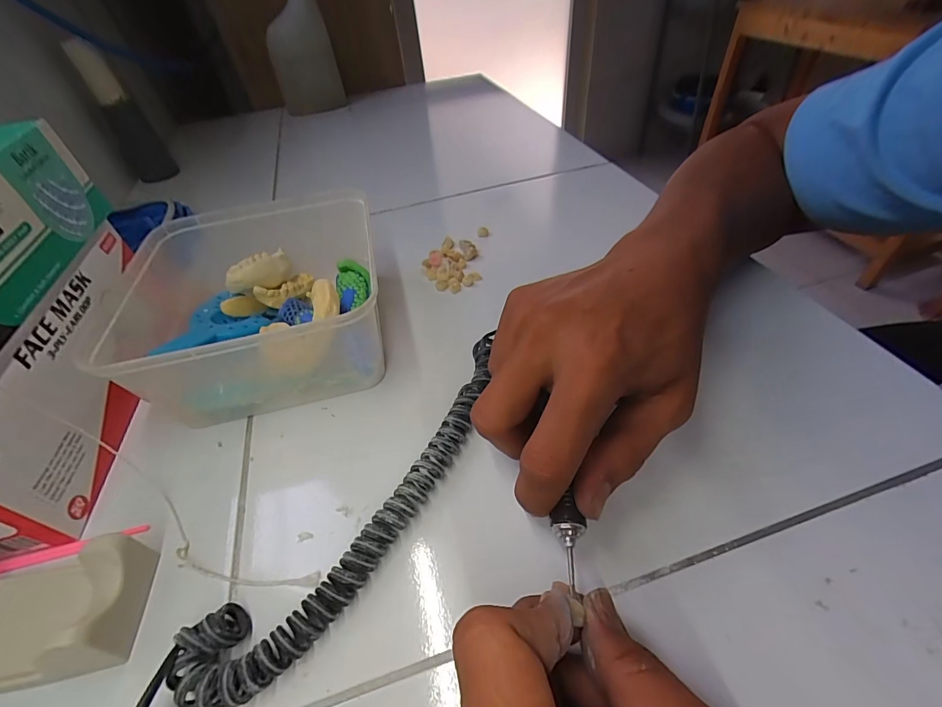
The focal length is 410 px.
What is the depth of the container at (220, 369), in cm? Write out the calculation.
Edge pixels: (78, 337), (382, 335)
True size ~ 21.7 cm
Size in the image = sqrt((382 - 78)**2 + (337 - 335)**2) = 304 px
Distance from the camera = focal length * true size / size in the image = 410 * 21.7 / 304 = 29.3 cm
